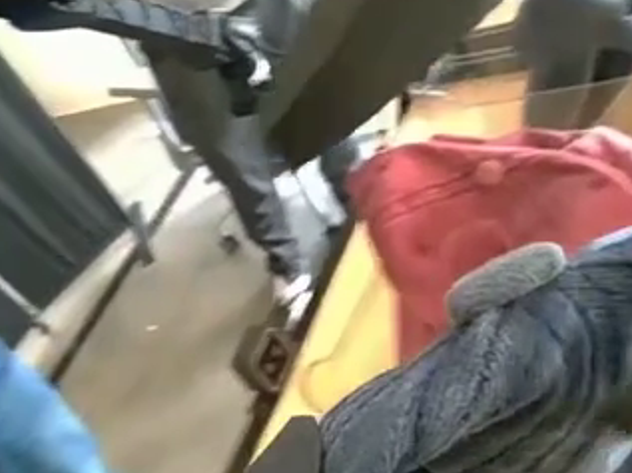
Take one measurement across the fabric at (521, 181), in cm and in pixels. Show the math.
Real span ~ 16.3 cm
Endpoints: (382, 263), (609, 130)
Apparent span = sqrt((609 - 382)**2 + (263 - 130)**2) = 263 px
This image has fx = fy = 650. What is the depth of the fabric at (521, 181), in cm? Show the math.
Depth = focal length * real span / apparent span = 650 * 16.3 / 263 = 40.3 cm
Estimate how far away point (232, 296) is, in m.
2.085
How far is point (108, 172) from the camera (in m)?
3.081
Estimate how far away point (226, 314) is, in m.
2.050
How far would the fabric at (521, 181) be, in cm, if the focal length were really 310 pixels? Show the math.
Depth = focal length * real span / apparent span = 310 * 16.3 / 263 = 19.2 cm
